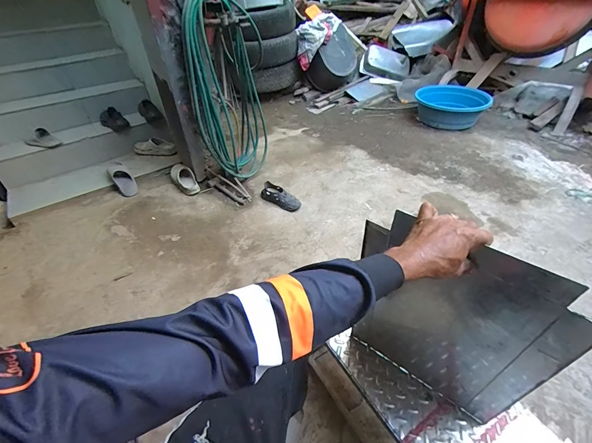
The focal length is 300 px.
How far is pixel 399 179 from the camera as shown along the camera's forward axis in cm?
207.4

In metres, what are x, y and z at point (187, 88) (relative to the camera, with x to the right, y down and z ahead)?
(-0.601, -0.743, 1.659)

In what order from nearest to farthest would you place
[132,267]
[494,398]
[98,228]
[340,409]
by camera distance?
[494,398] < [340,409] < [132,267] < [98,228]

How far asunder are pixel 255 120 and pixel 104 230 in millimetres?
1340

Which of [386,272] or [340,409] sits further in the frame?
[340,409]

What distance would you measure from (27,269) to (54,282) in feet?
0.52

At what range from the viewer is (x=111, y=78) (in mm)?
2068

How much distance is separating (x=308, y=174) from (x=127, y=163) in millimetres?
1231

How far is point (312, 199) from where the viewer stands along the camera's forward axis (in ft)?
6.36

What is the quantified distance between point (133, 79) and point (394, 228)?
7.667 feet

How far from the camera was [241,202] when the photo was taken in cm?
185.7

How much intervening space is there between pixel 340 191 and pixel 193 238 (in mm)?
971

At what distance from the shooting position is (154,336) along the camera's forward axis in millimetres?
260

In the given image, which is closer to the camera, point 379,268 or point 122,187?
point 379,268

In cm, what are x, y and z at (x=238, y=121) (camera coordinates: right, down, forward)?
(-52.8, -92.6, 275.6)

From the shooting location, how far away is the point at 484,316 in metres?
1.08

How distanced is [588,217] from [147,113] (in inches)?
112.07

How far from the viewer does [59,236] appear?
1548 millimetres

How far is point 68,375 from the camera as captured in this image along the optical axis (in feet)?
0.68

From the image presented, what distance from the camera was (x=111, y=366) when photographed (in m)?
0.23

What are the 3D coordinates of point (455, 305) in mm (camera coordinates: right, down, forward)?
(611, 324, 1142)

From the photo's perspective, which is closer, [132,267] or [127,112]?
[132,267]

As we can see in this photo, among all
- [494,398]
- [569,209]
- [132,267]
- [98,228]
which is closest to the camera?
[494,398]
